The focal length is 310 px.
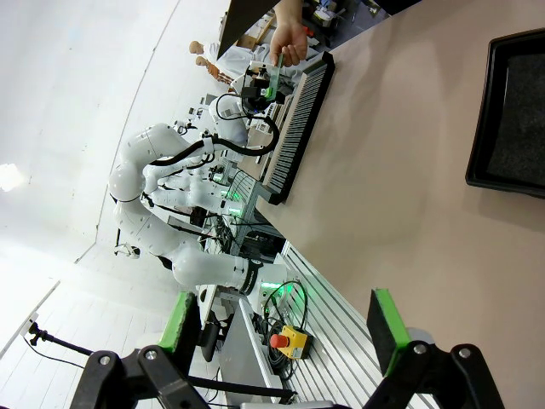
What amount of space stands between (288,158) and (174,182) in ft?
5.282

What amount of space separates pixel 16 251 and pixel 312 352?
187.75 inches

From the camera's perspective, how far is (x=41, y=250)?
149.85 inches

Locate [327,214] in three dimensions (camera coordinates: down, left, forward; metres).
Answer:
(0.006, -0.110, 0.622)

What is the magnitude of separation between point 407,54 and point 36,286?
4382 millimetres

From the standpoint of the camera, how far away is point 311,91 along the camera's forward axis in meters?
0.897

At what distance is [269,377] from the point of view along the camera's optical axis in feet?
2.773

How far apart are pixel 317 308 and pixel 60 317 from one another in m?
3.434

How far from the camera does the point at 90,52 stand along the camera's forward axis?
12.899 feet

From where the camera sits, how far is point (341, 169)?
62.0 cm

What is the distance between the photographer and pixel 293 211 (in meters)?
0.807

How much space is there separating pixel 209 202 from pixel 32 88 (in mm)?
4574

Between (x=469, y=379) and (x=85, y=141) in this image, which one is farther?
(x=85, y=141)

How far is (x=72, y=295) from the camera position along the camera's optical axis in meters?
3.327

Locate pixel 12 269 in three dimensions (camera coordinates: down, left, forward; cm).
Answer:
(79.2, 355.6, 301.5)

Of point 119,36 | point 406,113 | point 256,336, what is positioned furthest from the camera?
point 119,36

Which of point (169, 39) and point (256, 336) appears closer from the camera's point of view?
point (256, 336)

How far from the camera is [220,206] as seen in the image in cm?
212.3

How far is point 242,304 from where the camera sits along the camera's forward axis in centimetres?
124.7

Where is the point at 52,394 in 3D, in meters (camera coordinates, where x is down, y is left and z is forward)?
(1.587, 1.925, 1.802)

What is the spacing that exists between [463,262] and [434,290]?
4.9 cm

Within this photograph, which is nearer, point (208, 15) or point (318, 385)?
point (318, 385)

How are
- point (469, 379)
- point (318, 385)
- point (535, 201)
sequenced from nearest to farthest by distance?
point (469, 379) < point (535, 201) < point (318, 385)
